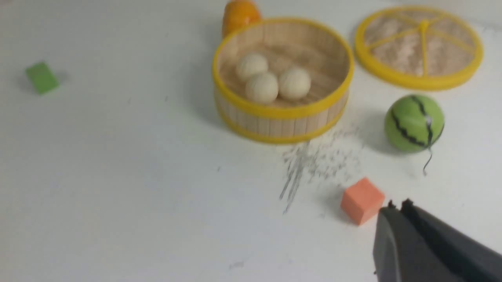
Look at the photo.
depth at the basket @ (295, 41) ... 64.4 centimeters
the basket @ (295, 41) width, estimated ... 20.4 centimeters
